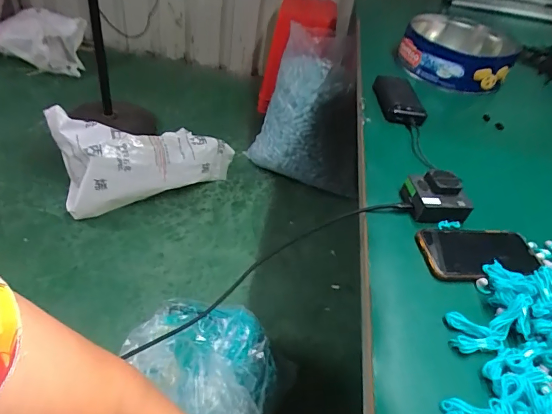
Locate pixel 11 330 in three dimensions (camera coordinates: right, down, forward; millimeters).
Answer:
(-151, 70, 215)

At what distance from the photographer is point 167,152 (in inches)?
61.69

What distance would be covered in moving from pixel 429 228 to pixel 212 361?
636mm

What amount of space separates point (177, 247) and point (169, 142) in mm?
439

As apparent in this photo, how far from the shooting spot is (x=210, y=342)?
39.16 inches

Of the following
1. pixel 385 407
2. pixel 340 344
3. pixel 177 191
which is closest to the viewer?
pixel 385 407

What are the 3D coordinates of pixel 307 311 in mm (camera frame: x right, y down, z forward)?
(104, 356, 1318)

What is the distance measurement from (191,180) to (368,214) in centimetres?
118.4

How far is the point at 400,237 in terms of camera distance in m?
0.542

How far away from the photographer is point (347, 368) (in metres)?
1.182

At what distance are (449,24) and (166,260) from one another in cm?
116.2

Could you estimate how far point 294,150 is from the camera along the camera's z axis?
67.29 inches

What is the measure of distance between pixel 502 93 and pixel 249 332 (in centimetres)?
87.4

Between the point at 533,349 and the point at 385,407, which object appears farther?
the point at 533,349

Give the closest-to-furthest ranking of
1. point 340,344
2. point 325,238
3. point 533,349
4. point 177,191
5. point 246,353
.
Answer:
point 533,349 → point 246,353 → point 340,344 → point 325,238 → point 177,191

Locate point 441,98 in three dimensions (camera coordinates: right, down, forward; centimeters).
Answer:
(37.2, -24.6, 88.5)

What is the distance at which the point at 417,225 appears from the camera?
0.561m

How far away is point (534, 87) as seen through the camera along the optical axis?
3.424ft

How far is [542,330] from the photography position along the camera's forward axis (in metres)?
0.432

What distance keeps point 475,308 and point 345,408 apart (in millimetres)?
785

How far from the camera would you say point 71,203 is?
1.539 metres

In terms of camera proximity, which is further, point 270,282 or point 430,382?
point 270,282

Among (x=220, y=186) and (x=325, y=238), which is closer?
(x=325, y=238)
